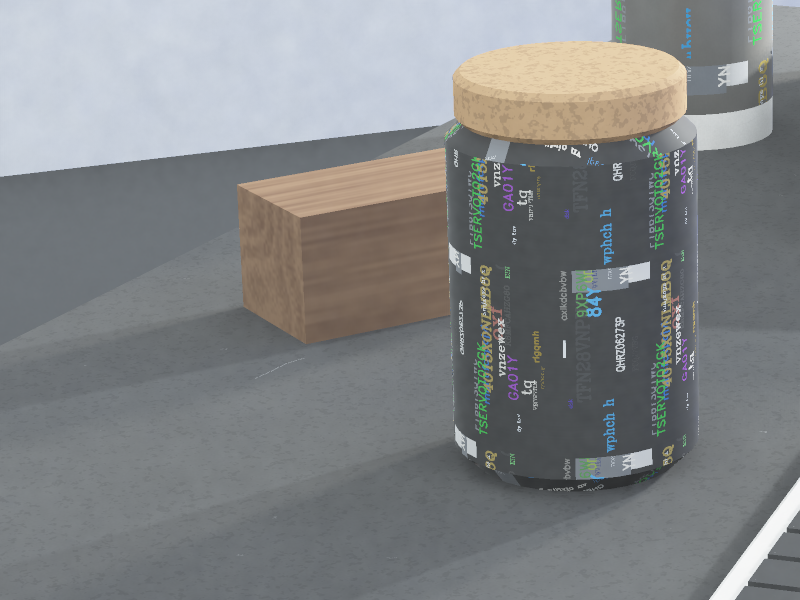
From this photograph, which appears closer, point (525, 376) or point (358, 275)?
point (525, 376)

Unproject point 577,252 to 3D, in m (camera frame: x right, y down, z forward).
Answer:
(0.051, -0.014, 0.886)

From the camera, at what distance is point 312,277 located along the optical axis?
3.433 feet

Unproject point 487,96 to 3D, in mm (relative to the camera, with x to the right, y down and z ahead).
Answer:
(25, -58, 885)

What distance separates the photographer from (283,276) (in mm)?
1059

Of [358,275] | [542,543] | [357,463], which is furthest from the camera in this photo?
[358,275]

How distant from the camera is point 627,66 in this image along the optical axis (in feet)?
2.967

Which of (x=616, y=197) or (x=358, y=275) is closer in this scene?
(x=616, y=197)

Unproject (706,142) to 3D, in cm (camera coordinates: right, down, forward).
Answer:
(12.5, -6.4, 126.8)

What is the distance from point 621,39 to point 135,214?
3251 mm

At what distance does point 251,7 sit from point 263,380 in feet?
12.378

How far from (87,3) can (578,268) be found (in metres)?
3.850

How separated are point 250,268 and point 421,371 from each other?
9.2 cm

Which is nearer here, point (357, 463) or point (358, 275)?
point (357, 463)

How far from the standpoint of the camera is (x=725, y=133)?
4.161ft

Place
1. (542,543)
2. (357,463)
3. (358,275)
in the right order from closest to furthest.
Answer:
(542,543), (357,463), (358,275)

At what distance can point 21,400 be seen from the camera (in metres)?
1.008

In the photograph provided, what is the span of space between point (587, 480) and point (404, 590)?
0.084 meters

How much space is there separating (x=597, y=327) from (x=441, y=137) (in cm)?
41.9

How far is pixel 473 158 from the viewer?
0.891m

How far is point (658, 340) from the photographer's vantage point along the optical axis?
2.960 feet

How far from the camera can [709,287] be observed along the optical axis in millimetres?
1095

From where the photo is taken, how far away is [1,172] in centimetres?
471.0
